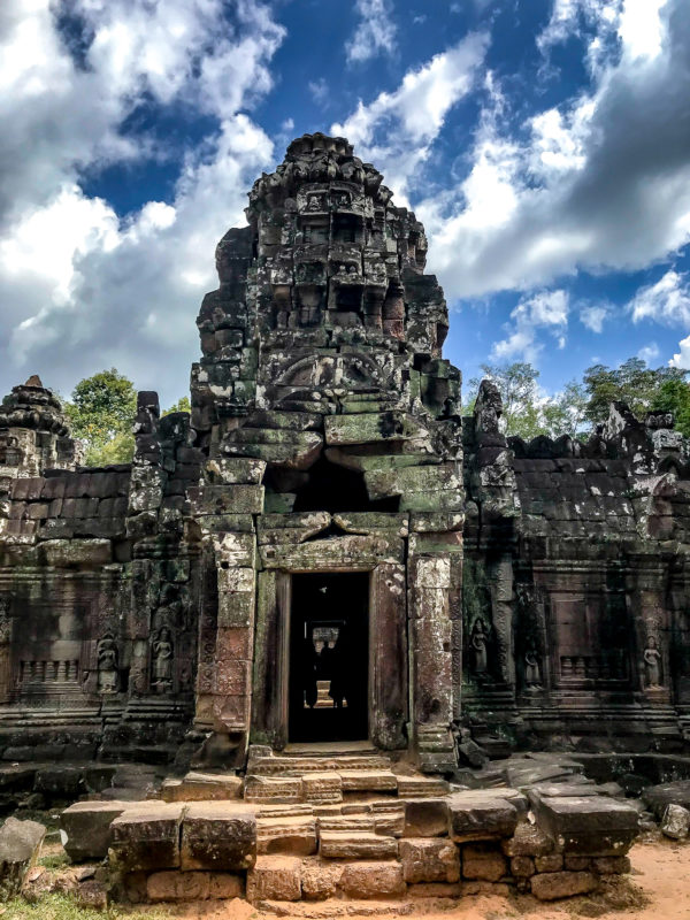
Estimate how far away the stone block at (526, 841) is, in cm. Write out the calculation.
Opposite edges: (504, 846), (553, 846)
Physical size ≈ 35.6 cm
Apparent size = 553 - 504 = 49 px
Focal length ≈ 760 px
Depth = focal length * physical size / apparent size = 760 * 35.6 / 49 = 552.2 cm
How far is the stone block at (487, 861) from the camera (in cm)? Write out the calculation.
Opposite edges: (461, 863), (507, 863)
Physical size ≈ 33.7 cm
Apparent size = 507 - 461 = 46 px
Depth = focal length * physical size / apparent size = 760 * 33.7 / 46 = 556.8 cm
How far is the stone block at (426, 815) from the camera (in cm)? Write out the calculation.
Opposite edges: (404, 817), (448, 817)
Physical size ≈ 33.7 cm
Apparent size = 448 - 404 = 44 px
Depth = focal length * physical size / apparent size = 760 * 33.7 / 44 = 582.1 cm
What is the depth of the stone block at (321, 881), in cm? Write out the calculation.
Opposite edges: (301, 881), (339, 881)
Physical size ≈ 27.0 cm
Apparent size = 339 - 301 = 38 px
Depth = focal length * physical size / apparent size = 760 * 27.0 / 38 = 540.0 cm
